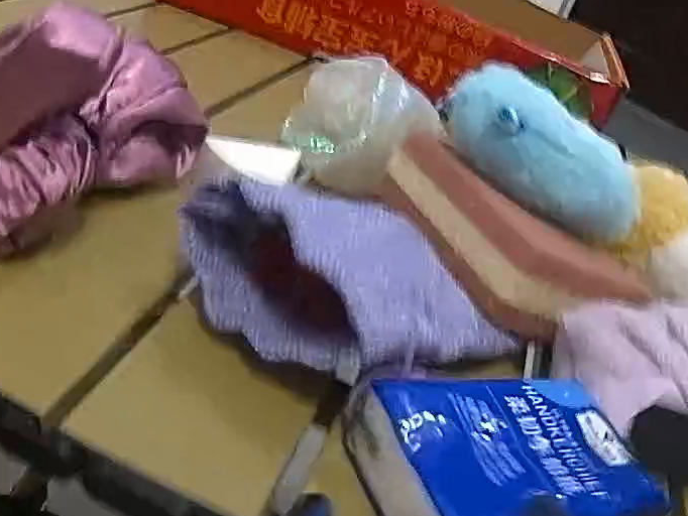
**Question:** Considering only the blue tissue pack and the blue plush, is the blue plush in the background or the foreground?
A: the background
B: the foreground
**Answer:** A

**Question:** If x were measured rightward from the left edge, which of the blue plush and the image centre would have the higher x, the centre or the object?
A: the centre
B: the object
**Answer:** B

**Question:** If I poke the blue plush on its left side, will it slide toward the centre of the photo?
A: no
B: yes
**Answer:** A

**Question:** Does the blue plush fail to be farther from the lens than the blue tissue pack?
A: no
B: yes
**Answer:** A

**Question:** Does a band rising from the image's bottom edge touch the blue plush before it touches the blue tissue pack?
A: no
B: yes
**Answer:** A

